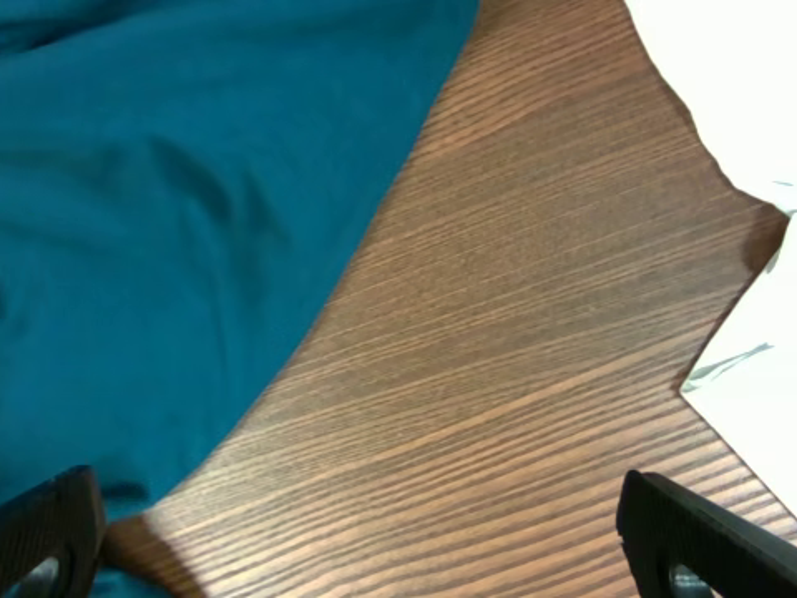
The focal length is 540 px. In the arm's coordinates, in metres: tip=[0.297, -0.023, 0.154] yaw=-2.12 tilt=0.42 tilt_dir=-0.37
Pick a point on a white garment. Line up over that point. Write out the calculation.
White garment: at (784, 68)
Spot straight below the gripper: (401, 365)
Gap right in the image ≈ 0.167 m
Gap up in the image ≈ 0.134 m
Image right, in the arm's axes = (cos(yaw), sin(yaw)) = (cos(-2.12), sin(-2.12)) = (-0.522, -0.853)
Image up, in the arm's axes = (-sin(yaw), cos(yaw)) = (0.853, -0.522)
Move = gap right × image right + gap up × image up = 0.167 × (-0.522, -0.853) + 0.134 × (0.853, -0.522) = (0.027, -0.212) m
Goal = tip + move = (0.297, -0.023) + (0.027, -0.212) = (0.324, -0.235) m
Length of the move = √(0.027² + (-0.212)²) = 0.214 m
Lined up to begin with (within 0.02 m)? 0.214 ≥ 0.02, so no
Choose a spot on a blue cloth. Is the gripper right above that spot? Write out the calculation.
Blue cloth: at (123, 158)
Spot straight below the gripper: (401, 365)
Gap right in the image ≈ -0.140 m
Gap up in the image ≈ 0.103 m
Image right, in the arm's axes = (cos(yaw), sin(yaw)) = (cos(-2.12), sin(-2.12)) = (-0.522, -0.853)
Image up, in the arm's axes = (-sin(yaw), cos(yaw)) = (0.853, -0.522)
Move = gap right × image right + gap up × image up = -0.140 × (-0.522, -0.853) + 0.103 × (0.853, -0.522) = (0.161, 0.066) m
Goal = tip + move = (0.297, -0.023) + (0.161, 0.066) = (0.458, 0.043) m
Length of the move = √(0.161² + 0.066²) = 0.174 m
Lined up (within 0.02 m)? 0.174 ≥ 0.02, so no
